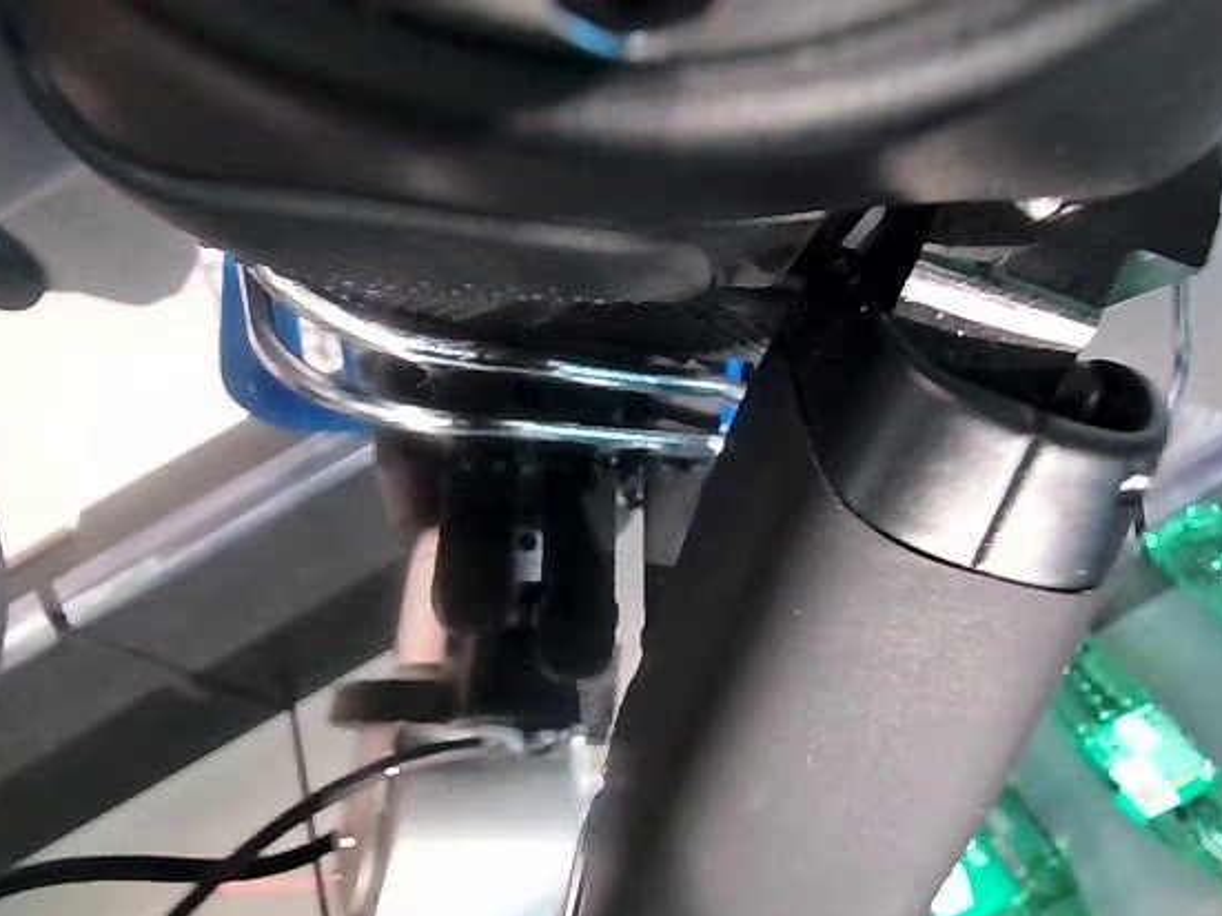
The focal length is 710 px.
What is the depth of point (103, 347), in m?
0.620
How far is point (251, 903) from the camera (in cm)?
78.0
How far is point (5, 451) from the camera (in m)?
0.650
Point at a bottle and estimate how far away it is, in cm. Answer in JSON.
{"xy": [1169, 786], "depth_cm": 44.9}
